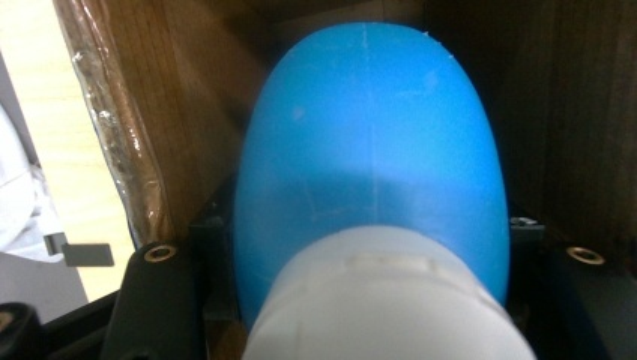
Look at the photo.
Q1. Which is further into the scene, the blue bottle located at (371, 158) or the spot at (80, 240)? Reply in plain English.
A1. Depth comparison of the blue bottle located at (371, 158) and the spot at (80, 240): the farther is the spot at (80, 240).

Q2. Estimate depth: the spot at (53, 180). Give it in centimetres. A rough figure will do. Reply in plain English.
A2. The spot at (53, 180) has a depth from the camera of 27 centimeters.

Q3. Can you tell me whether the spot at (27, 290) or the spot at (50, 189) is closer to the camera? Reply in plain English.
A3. Looking at the spot at (27, 290) and the spot at (50, 189), what sits nearer the lens is the spot at (50, 189).

